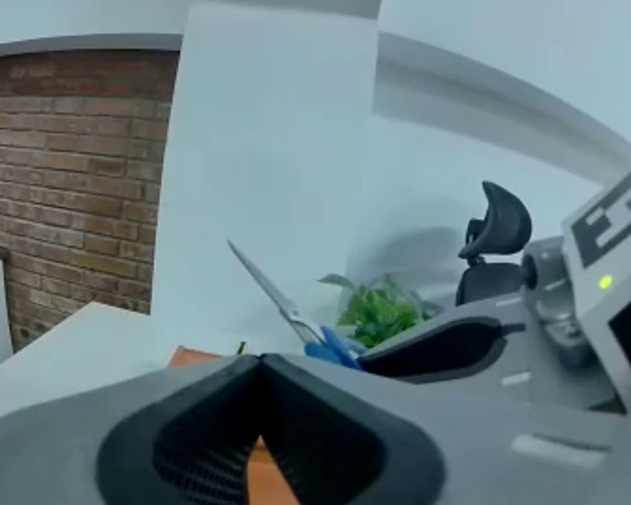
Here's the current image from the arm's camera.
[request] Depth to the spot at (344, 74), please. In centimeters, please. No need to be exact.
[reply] about 52 cm
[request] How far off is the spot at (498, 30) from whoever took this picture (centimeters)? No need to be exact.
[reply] about 57 cm
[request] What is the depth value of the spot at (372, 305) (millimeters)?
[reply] about 513 mm
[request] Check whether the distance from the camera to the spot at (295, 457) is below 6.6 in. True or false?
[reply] true
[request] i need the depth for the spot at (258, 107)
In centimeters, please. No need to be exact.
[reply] about 51 cm
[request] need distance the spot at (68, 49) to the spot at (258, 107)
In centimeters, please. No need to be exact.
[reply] about 68 cm
